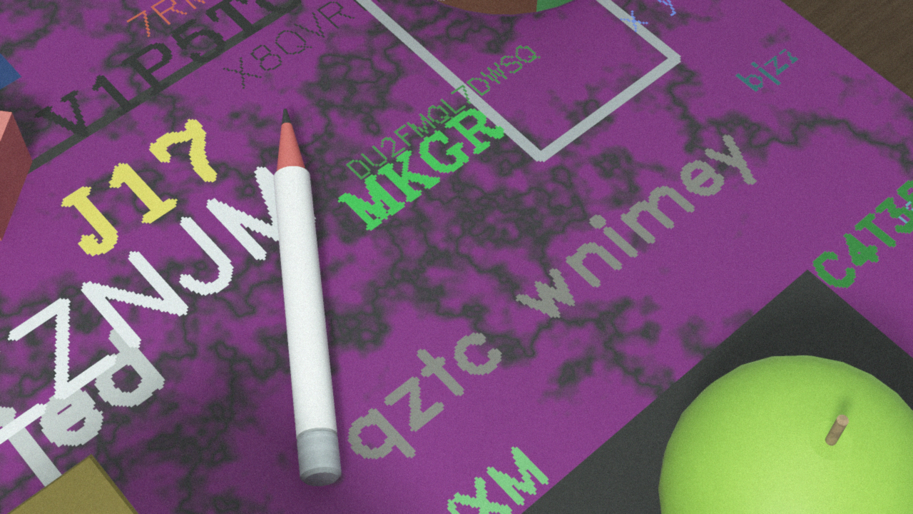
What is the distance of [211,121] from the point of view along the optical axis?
0.412 meters

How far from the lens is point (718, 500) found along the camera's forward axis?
29.7 centimetres

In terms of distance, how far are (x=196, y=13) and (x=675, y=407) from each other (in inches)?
7.75

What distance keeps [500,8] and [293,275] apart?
0.115 m

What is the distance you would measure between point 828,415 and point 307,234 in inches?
6.02

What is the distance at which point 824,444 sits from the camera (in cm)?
29.3

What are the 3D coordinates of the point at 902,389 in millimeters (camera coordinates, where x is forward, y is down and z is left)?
(367, 36, -120)

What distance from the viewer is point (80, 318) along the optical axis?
1.232 feet

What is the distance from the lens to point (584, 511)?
1.140 feet

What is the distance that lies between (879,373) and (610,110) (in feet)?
0.367

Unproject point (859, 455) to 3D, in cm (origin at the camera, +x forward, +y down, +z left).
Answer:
(29.2, 4.2, -8.6)

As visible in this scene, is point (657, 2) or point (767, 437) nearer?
point (767, 437)

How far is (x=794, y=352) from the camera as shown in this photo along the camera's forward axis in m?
0.373

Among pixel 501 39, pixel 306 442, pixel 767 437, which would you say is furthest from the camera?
pixel 501 39

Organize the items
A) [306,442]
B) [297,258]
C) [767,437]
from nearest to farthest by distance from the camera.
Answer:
[767,437] < [306,442] < [297,258]

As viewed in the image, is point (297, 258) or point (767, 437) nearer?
point (767, 437)

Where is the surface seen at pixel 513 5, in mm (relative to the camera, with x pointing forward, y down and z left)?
(426, -78, -18)

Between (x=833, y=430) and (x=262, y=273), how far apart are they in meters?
0.168

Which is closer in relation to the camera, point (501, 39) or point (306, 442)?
point (306, 442)

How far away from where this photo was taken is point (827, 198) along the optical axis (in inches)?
15.74

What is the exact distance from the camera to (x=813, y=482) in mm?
289

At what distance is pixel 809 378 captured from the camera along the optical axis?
0.305 m
